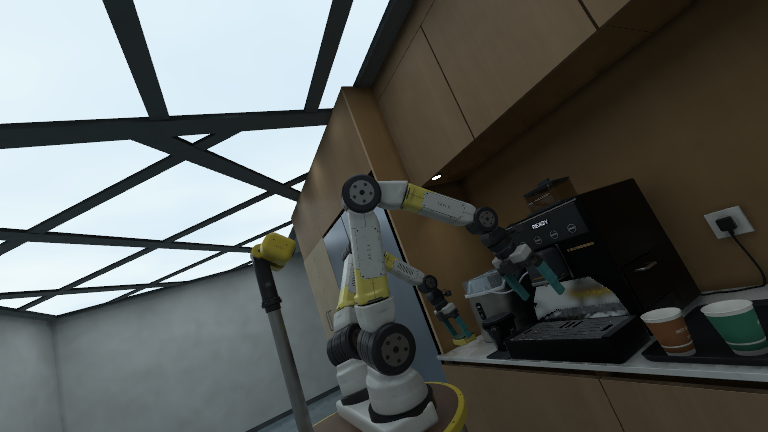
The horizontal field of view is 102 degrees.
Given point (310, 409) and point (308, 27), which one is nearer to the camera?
point (308, 27)

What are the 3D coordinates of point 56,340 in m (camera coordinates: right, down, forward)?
(-4.338, 1.649, 4.167)

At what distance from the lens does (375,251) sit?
0.797 m

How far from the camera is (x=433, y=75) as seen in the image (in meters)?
1.460

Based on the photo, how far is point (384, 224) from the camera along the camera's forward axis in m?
1.744

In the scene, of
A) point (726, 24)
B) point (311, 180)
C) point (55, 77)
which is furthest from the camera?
point (311, 180)

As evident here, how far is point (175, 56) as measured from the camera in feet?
4.406

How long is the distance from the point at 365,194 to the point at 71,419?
5.659m

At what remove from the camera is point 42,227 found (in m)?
2.136

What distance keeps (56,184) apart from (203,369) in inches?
150.88

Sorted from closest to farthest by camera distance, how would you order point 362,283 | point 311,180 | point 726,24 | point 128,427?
point 362,283
point 726,24
point 311,180
point 128,427

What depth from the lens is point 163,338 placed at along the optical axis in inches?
181.44

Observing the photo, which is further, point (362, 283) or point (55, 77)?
point (55, 77)

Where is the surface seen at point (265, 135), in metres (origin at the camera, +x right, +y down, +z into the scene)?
(-0.788, -0.536, 2.093)

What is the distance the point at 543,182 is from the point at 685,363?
0.694 metres

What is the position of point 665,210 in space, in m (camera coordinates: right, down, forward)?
(0.996, -0.019, 1.113)

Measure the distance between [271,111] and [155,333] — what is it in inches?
175.83

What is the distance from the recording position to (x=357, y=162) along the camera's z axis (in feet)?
6.191

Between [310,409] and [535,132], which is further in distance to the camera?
[310,409]

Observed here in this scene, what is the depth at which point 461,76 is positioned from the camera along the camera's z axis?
131.8cm

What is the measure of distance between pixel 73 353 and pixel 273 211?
3557mm

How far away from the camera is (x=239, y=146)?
210.5cm

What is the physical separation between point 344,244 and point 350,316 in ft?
4.236
